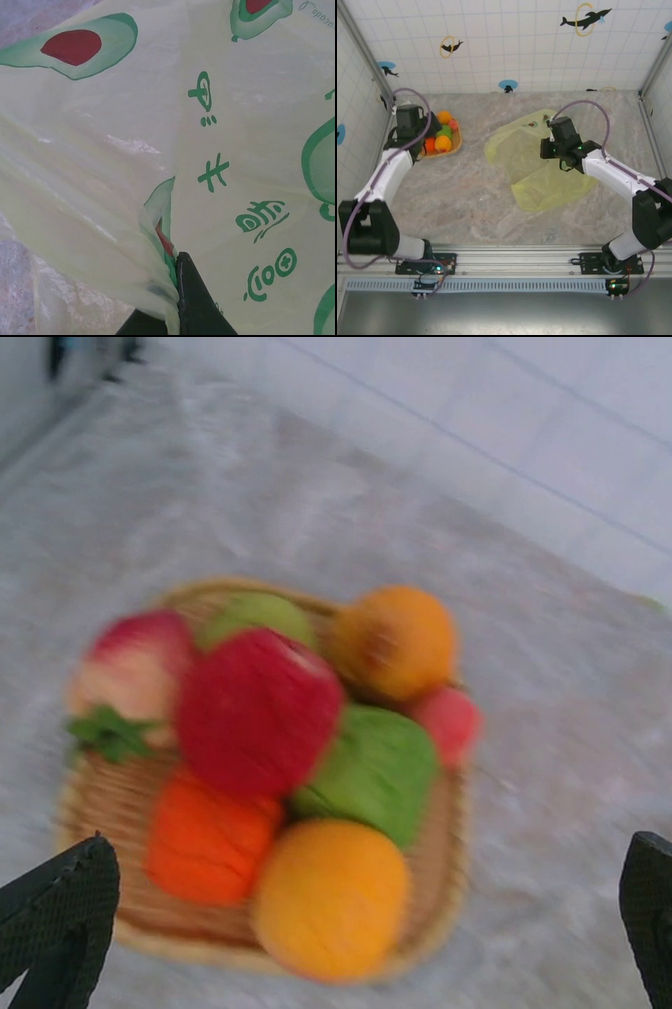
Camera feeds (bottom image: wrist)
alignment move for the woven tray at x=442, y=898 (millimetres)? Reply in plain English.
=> Just 38 mm right and 153 mm down.
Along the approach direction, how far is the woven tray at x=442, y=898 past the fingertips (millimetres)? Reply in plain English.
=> 123 mm.
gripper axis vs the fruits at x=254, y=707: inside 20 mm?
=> no
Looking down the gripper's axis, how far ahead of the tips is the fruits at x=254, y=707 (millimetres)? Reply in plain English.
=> Estimated 97 mm.
